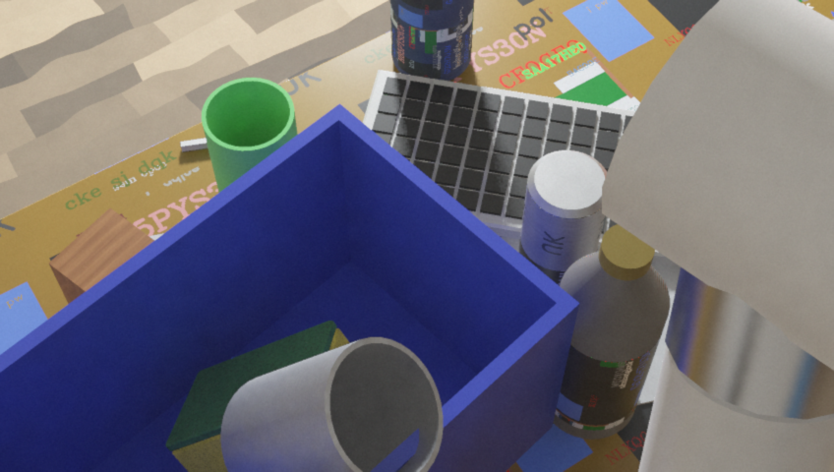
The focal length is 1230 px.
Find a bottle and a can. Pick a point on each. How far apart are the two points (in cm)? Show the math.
Bottle: at (611, 334), depth ≈ 71.3 cm
Can: at (562, 211), depth ≈ 77.0 cm
Offset in the image plane ≈ 7.6 cm
Depth offset = 77.0 − 71.3 = 5.7 cm
Straight-line distance = √(offset in the image plane² + depth offset²) = √(7.6² + 5.7²) = 9.5 cm
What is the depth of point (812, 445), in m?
0.419
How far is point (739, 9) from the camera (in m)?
0.381
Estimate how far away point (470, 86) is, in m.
0.977
